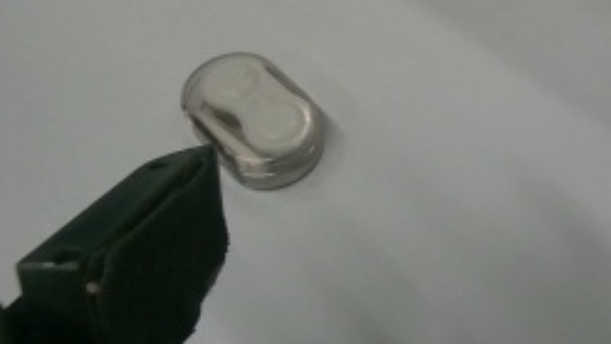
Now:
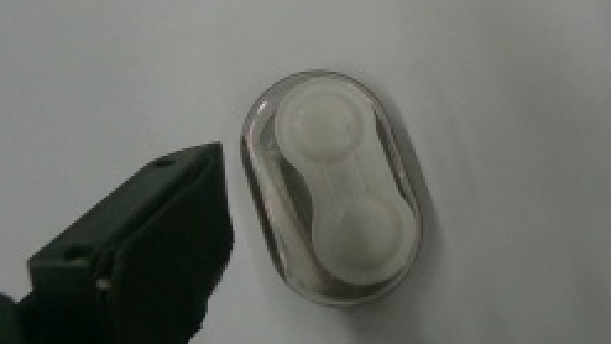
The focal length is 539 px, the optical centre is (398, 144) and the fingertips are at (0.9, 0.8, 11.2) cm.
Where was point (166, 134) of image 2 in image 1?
[145, 144]
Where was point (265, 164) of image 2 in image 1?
[205, 115]
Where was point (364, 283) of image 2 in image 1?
[287, 147]
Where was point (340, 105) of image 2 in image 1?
[241, 66]
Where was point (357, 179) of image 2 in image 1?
[261, 99]
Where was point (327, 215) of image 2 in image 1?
[250, 123]
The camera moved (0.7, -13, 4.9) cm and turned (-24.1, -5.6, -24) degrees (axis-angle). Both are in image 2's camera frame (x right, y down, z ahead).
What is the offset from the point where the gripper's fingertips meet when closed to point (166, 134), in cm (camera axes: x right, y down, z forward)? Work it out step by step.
Match in image 1: (145, 144)
Lens distortion: small
Without the rotation = (145, 144) rotated by (24.1, 5.6, 24) degrees = (250, -193)
Disparity in y = -193 - 134 = -327 px
Pixels from centre = -193 - 144 = -337 px
Depth = (focal length * move down - pixels from centre * move ahead) / disparity = (539 * (-13) - (-337) * 4.9) / (-327) = (-7007 - (-1651.3)) / (-327) = -5355.7 / (-327) = 16.4 cm
Right of the camera = (x - centre x) * depth / focal length = (166 - 398) * 16.4 / 539 = -7.1 cm
Down from the camera = (y - centre y) * depth / focal length = (134 - 144) * 16.4 / 539 = -0.3 cm
From the fingertips = (right, down, depth) - fingertips = (-7.1, -0.3, 16.4) - (0.9, 0.8, 11.2) = (-8.0, -1.1, 5.2) cm
If I closed now, would that point be between the fingertips? no
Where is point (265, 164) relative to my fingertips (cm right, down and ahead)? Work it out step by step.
Match in image 1: (205, 115)
Lens distortion: small
Without the rotation = (205, 115) rotated by (24.1, 5.6, 24) degrees = (320, -201)
Disparity in y = -201 - 164 = -365 px
Pixels from centre = -201 - 144 = -345 px
Depth = (focal length * move down - pixels from centre * move ahead) / disparity = (539 * (-13) - (-345) * 4.9) / (-365) = (-7007 - (-1690.5)) / (-365) = -5316.5 / (-365) = 14.6 cm
Right of the camera = (x - centre x) * depth / focal length = (265 - 398) * 14.6 / 539 = -3.6 cm
Down from the camera = (y - centre y) * depth / focal length = (164 - 144) * 14.6 / 539 = 0.5 cm
From the fingertips = (right, down, depth) - fingertips = (-3.6, 0.5, 14.6) - (0.9, 0.8, 11.2) = (-4.5, -0.3, 3.4) cm
If I closed now, would that point be between the fingertips? no
